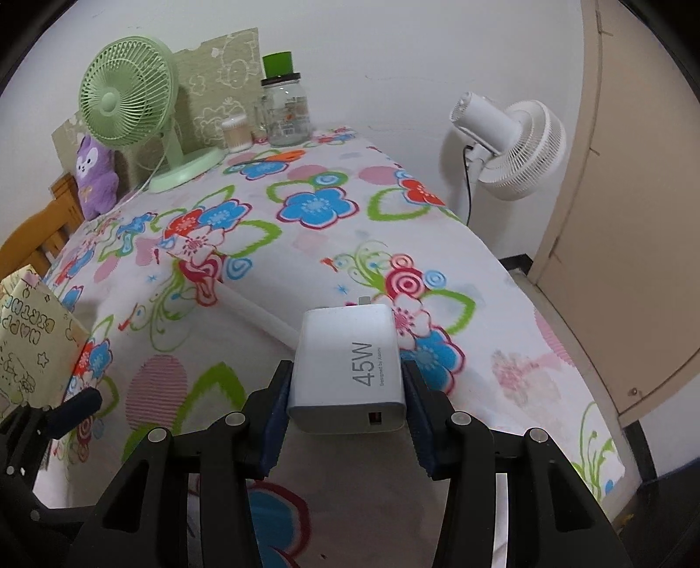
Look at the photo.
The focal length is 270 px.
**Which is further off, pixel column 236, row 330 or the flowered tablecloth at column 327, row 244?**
flowered tablecloth at column 327, row 244

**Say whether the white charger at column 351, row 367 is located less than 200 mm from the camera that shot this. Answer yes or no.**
Yes.

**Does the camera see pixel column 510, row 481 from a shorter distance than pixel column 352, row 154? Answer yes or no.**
Yes.

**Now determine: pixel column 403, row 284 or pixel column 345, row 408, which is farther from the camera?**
pixel column 403, row 284

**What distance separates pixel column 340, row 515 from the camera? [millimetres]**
91

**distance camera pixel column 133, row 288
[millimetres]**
203

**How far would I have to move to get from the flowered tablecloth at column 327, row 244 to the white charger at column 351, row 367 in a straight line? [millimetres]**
132

